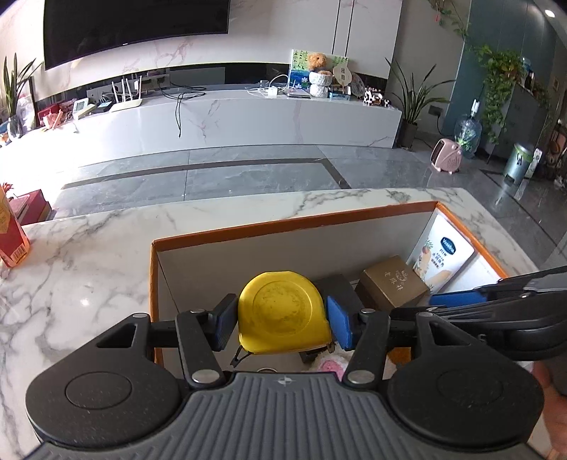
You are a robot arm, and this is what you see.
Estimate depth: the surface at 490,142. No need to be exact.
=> 1.92 m
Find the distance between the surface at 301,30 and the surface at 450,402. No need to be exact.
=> 1.81 m
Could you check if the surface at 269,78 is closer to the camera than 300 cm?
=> yes
